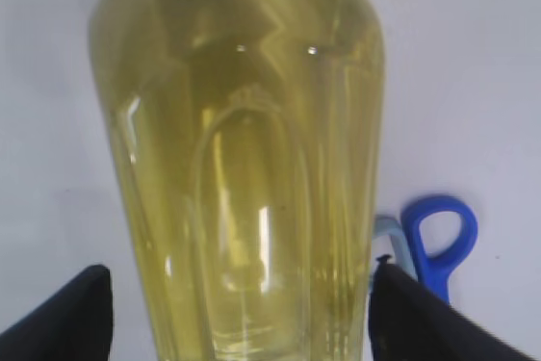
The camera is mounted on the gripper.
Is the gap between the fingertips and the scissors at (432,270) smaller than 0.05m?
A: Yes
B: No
B
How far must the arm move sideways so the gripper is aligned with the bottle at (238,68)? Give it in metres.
Left 0.001m.
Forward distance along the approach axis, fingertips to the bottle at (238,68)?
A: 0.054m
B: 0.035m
B
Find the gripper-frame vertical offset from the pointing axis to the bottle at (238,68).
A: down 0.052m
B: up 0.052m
B
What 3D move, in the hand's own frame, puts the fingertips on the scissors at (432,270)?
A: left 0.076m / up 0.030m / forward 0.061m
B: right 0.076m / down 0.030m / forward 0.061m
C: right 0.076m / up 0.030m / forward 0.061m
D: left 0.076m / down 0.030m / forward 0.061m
B
